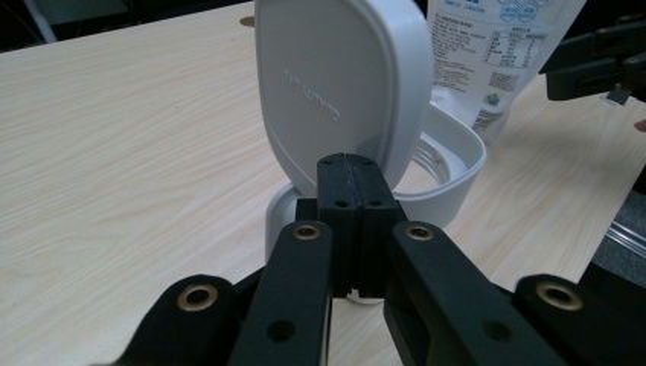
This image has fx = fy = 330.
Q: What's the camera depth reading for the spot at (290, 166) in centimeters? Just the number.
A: 14.8
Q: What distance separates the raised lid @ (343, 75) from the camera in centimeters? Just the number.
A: 11.3
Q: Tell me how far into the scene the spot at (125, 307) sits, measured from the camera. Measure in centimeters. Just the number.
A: 19.9
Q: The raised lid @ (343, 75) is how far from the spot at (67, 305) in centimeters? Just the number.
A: 21.2
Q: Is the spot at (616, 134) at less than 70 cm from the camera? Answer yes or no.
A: yes
